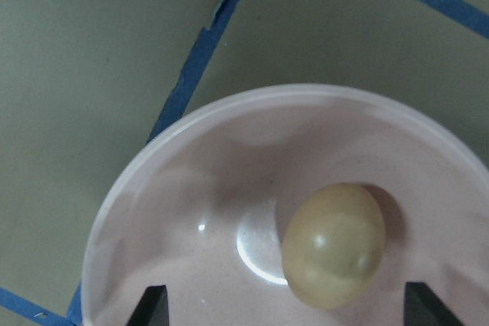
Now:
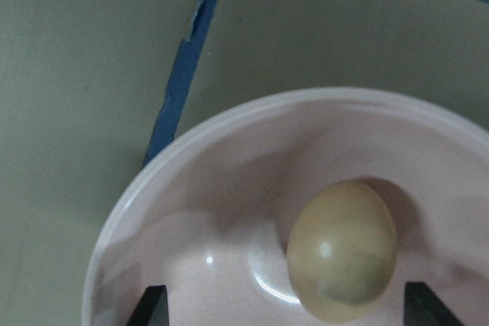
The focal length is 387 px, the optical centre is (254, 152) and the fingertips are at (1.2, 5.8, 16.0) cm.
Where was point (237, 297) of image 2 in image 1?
[221, 271]
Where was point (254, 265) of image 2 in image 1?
[240, 244]
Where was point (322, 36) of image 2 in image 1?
[331, 43]
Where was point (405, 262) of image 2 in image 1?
[389, 263]
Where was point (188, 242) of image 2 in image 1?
[185, 212]
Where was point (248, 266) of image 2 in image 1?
[235, 244]
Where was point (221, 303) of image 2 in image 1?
[204, 275]
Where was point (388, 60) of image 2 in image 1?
[388, 75]
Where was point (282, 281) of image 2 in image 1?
[264, 263]
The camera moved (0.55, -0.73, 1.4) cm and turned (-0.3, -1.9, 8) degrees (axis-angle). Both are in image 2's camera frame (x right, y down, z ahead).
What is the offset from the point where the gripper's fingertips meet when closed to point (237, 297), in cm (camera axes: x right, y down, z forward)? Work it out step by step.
In image 1: (221, 271)
Lens distortion: small
With the camera's turn undone = (221, 271) rotated by (0.3, 1.9, -8) degrees = (251, 271)
Disparity in y = 271 - 297 = -26 px
Pixels from centre = 271 - 152 = 119 px
Depth = (focal length * move down - pixels from centre * move ahead) / disparity = (387 * (-0.73) - 119 * 1.4) / (-26) = (-282.51 - 166.6) / (-26) = -449.11 / (-26) = 17.3 cm
Right of the camera = (x - centre x) * depth / focal length = (237 - 254) * 17.3 / 387 = -0.8 cm
Down from the camera = (y - centre y) * depth / focal length = (297 - 152) * 17.3 / 387 = 6.5 cm
Offset = (right, down, depth) - fingertips = (-0.8, 6.5, 17.3) - (1.2, 5.8, 16.0) = (-2.0, 0.7, 1.3) cm
Between the fingers? maybe
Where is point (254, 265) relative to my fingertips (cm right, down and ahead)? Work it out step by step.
In image 1: (240, 244)
Lens distortion: small
With the camera's turn undone = (240, 244) rotated by (0.3, 1.9, -8) degrees = (266, 242)
Disparity in y = 242 - 265 = -23 px
Pixels from centre = 242 - 152 = 90 px
Depth = (focal length * move down - pixels from centre * move ahead) / disparity = (387 * (-0.73) - 90 * 1.4) / (-23) = (-282.51 - 126) / (-23) = -408.51 / (-23) = 17.8 cm
Right of the camera = (x - centre x) * depth / focal length = (254 - 254) * 17.8 / 387 = 0.0 cm
Down from the camera = (y - centre y) * depth / focal length = (265 - 152) * 17.8 / 387 = 5.2 cm
Offset = (right, down, depth) - fingertips = (0.0, 5.2, 17.8) - (1.2, 5.8, 16.0) = (-1.2, -0.6, 1.8) cm
Between the fingers? no
